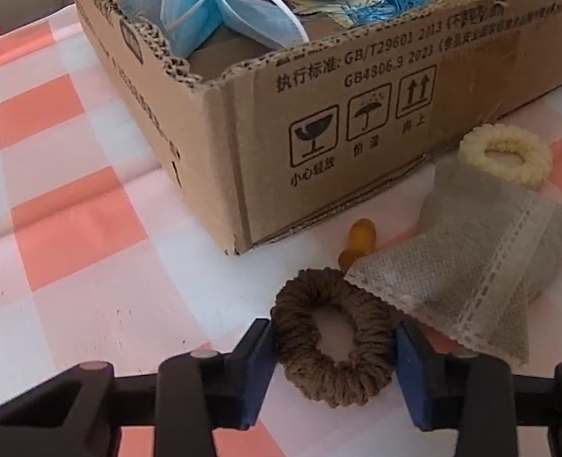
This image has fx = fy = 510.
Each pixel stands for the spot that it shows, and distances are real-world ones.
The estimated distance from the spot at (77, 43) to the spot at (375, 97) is 25.0 cm.
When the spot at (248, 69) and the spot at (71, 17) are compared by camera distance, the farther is the spot at (71, 17).
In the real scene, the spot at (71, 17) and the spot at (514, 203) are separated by 35.4 cm, point to point.
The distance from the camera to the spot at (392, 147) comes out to 19.6 cm.
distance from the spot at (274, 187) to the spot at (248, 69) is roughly 4.8 cm
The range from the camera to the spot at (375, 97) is 17.1 cm.
